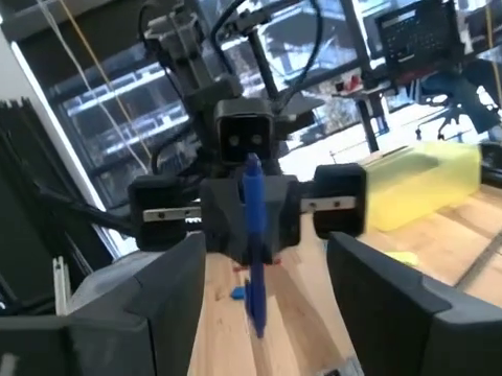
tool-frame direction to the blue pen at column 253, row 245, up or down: down
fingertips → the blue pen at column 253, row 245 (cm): 9.4
